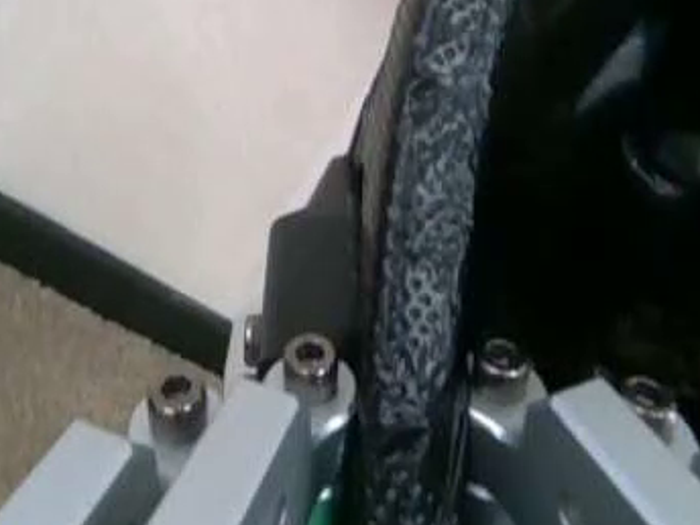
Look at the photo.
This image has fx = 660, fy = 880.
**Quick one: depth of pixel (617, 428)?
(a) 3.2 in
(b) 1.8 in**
a

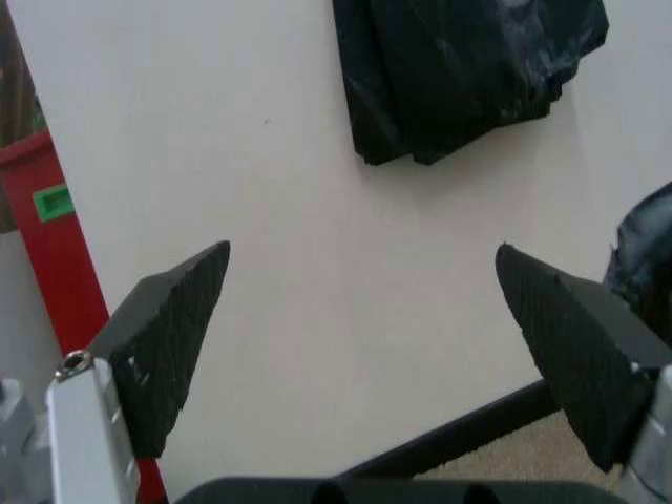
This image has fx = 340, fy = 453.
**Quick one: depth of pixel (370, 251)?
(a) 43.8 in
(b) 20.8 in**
b

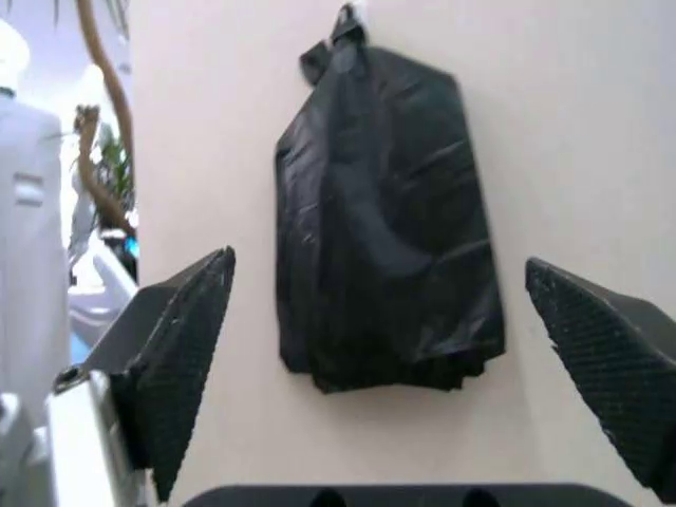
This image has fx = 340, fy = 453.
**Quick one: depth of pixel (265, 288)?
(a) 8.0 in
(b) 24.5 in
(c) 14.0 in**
b

